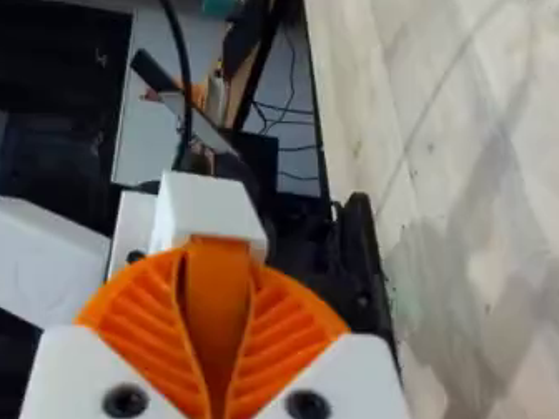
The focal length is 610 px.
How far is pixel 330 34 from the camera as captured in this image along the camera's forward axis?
0.621 m

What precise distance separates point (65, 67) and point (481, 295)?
9.380 ft

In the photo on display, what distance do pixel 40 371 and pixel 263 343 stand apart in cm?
5.4

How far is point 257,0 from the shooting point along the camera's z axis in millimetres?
1368

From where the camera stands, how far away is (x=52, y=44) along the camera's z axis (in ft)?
9.275

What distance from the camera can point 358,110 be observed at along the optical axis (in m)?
0.528

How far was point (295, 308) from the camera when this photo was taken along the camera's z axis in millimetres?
165

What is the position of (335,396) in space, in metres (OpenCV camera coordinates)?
(0.012, 0.040, 0.131)

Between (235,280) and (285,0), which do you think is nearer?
(235,280)

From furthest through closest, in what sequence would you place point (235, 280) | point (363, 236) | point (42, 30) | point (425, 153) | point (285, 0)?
point (42, 30) > point (285, 0) > point (363, 236) > point (425, 153) > point (235, 280)

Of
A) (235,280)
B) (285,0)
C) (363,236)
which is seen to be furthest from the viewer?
(285,0)

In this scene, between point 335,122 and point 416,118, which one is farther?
point 335,122

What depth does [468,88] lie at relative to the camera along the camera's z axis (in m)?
0.370

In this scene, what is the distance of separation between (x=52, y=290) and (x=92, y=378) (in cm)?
18.5

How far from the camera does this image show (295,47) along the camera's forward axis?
7.760ft

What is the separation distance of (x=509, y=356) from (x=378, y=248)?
0.160 m

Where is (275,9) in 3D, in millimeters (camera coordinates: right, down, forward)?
(-12, -410, 1272)

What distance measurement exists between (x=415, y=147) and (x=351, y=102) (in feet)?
0.440

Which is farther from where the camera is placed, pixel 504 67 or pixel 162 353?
pixel 504 67

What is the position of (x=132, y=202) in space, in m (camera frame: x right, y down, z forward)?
(-0.067, -0.004, 0.271)

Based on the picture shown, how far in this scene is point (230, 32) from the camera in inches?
62.14

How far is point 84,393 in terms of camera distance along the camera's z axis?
0.401ft

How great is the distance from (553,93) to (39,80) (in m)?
2.893
